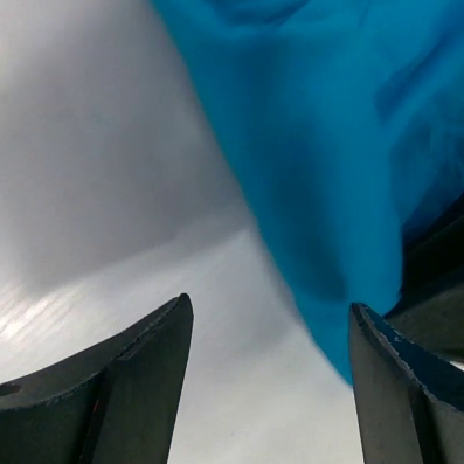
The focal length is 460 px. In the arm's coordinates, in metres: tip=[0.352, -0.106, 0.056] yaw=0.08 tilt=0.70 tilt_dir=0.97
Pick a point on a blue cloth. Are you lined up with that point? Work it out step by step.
Blue cloth: at (427, 66)
Where the gripper would land if lowered vertically: (219, 263)
Offset right in the image ~ 0.093 m
Offset up in the image ~ 0.078 m
Image right, in the arm's axes = (cos(yaw), sin(yaw)) = (cos(0.08), sin(0.08)) = (0.997, 0.080)
Image up, in the arm's axes = (-sin(yaw), cos(yaw)) = (-0.080, 0.997)
Move = offset right * image right + offset up * image up = 0.093 * (0.997, 0.080) + 0.078 * (-0.080, 0.997) = (0.086, 0.085) m
New position = tip + move = (0.352, -0.106) + (0.086, 0.085) = (0.438, -0.021) m
Distance to move = sqrt(0.086**2 + 0.085**2) = 0.121 m
Lined up (within 0.02 m)? 0.121 >= 0.02, so no
